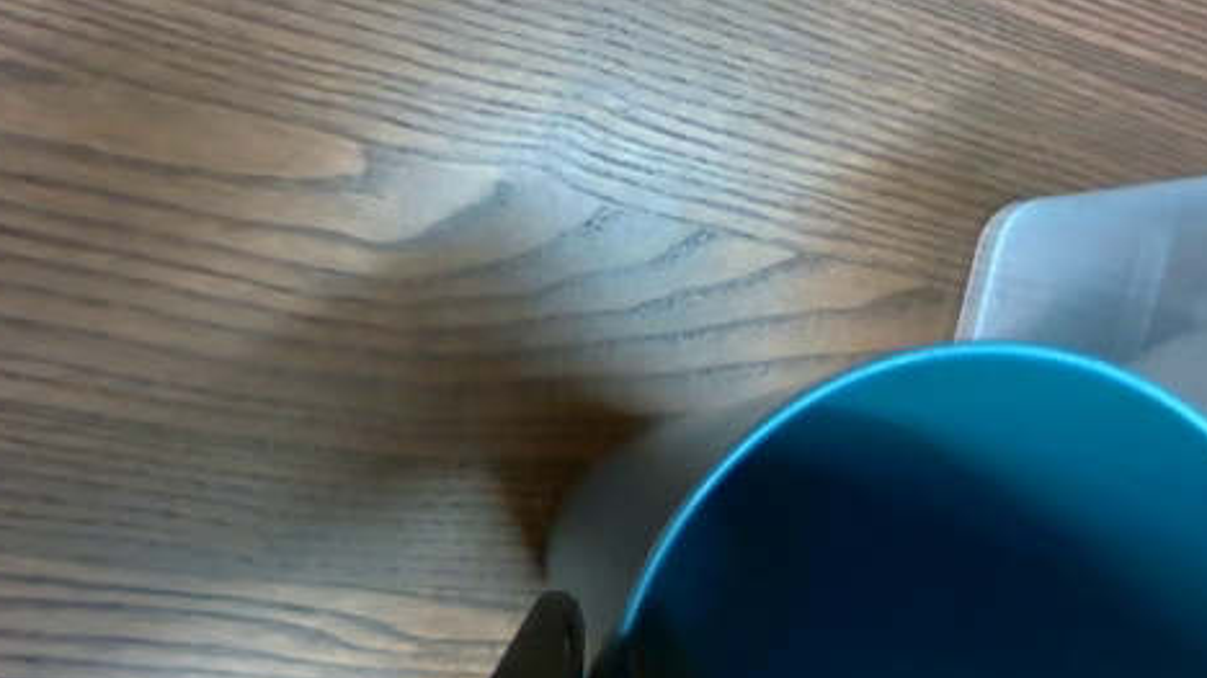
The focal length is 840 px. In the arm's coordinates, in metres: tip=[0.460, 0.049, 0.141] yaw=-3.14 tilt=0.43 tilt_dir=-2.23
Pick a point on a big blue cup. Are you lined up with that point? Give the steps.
Big blue cup: pixel (1115, 653)
Where the gripper would land: (459, 390)
Error right in the image ~ 0.072 m
Error up in the image ~ -0.012 m
Image right, in the arm's axes = (cos(yaw), sin(yaw)) = (cos(-3.14), sin(-3.14)) = (-1.000, -0.002)
Image up, in the arm's axes = (-sin(yaw), cos(yaw)) = (0.002, -1.000)
Move = error right * image right + error up * image up = 0.072 * (-1.000, -0.002) + (-0.012) * (0.002, -1.000) = (-0.072, 0.012) m
Target = tip + move = (0.460, 0.049) + (-0.072, 0.012) = (0.388, 0.061) m
Distance to move = sqrt((-0.072)**2 + 0.012**2) = 0.073 m
Lined up (within 0.02 m)? 0.073 >= 0.02, so no
